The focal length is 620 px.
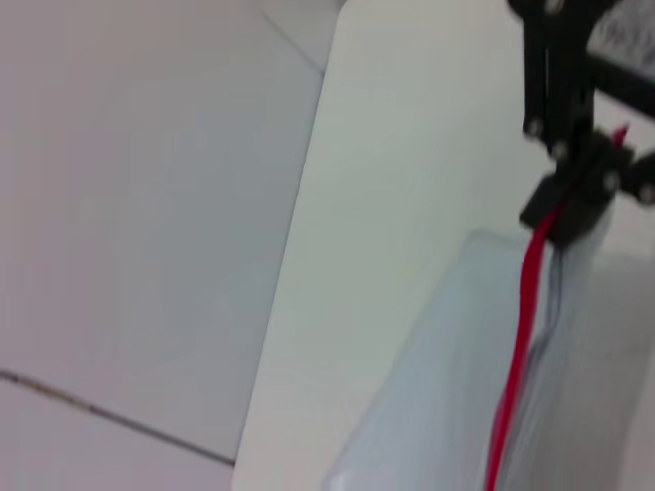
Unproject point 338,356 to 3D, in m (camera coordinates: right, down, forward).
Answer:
(0.011, 0.070, 0.400)

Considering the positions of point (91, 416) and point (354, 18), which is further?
point (354, 18)

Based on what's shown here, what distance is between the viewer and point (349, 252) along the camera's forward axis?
427mm

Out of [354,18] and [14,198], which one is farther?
[354,18]

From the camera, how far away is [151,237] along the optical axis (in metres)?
0.416

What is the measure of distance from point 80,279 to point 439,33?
29.1 cm

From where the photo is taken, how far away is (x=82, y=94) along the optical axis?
0.388 meters

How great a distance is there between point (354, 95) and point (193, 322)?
21.3 cm

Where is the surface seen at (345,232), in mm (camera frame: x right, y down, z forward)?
(17, -11, 438)

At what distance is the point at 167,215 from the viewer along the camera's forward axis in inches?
16.74

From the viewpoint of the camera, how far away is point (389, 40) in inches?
18.93

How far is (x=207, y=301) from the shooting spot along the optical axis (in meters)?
0.442

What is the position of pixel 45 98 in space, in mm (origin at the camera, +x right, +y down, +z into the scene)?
(-163, -89, 373)

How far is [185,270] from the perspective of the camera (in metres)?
0.431

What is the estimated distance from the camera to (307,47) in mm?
528

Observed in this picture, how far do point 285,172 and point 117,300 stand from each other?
6.90 inches

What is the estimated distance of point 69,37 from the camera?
0.383 meters

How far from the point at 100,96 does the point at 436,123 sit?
215 millimetres

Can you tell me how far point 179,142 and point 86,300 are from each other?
0.415 feet

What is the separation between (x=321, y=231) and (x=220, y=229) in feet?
0.243
